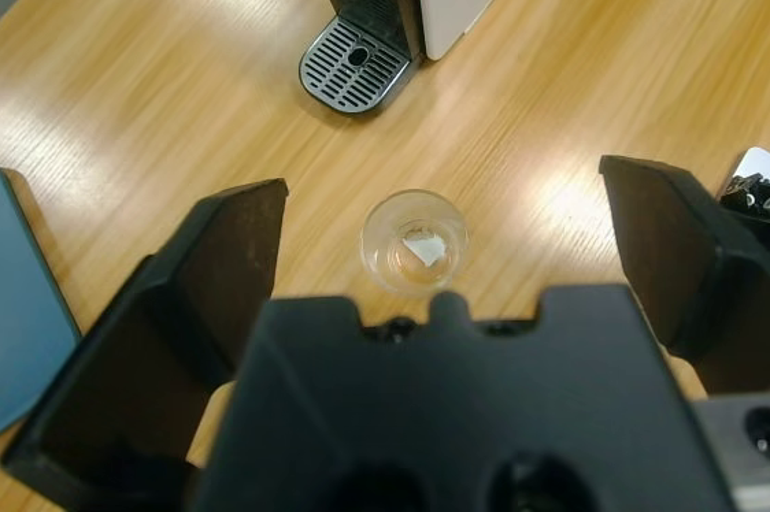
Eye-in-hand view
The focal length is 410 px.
What is the depth value of the grate at [350, 70]?
Options: 355mm | 172mm
=> 355mm
I'd like to know the width of the grate at [350, 70].
Options: 82mm | 47mm | 144mm
=> 82mm
